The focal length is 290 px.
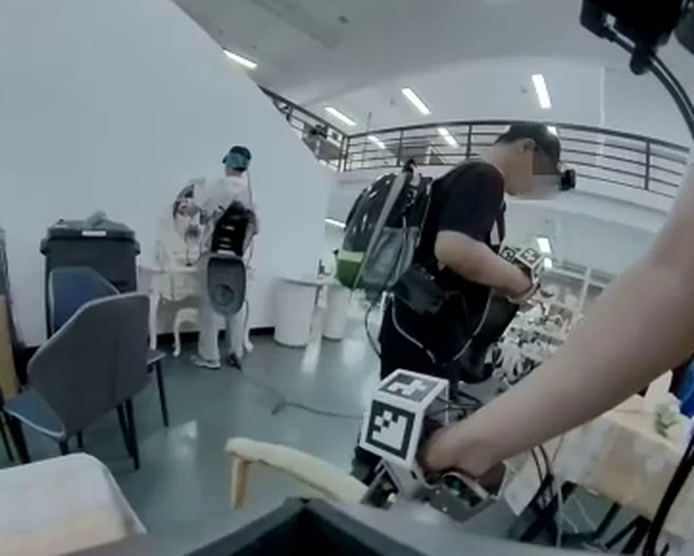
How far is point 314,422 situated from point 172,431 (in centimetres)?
84.8

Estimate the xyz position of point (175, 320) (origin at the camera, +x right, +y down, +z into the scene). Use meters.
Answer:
(-1.377, 0.290, 2.087)

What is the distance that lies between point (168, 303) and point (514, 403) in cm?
251.8

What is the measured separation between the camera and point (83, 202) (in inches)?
67.00

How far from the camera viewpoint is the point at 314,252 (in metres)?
3.701

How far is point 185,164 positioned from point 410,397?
109.25 inches

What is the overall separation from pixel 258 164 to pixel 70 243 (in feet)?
6.729

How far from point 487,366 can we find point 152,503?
2.252 m

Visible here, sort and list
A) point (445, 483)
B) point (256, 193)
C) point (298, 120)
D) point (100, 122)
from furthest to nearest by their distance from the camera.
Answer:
point (298, 120), point (256, 193), point (100, 122), point (445, 483)

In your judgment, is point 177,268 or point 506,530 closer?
point 506,530

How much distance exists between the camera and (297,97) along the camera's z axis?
6.667 metres

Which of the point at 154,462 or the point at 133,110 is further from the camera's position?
the point at 133,110

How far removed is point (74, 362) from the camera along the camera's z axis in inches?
20.37

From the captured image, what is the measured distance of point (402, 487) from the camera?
9.52 inches

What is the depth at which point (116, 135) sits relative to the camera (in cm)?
184.5

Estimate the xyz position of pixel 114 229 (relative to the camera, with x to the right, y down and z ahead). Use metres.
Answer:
(-1.291, -0.348, 1.382)

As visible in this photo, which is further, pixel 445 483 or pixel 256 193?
pixel 256 193

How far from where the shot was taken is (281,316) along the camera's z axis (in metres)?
3.078

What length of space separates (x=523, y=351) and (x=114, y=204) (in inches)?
169.49

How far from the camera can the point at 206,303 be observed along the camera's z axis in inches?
84.59

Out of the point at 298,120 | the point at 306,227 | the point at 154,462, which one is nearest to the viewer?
the point at 154,462

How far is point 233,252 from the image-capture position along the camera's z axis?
2.055 m

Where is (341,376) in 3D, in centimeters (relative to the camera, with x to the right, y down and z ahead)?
(-4.0, 86.5, 247.7)
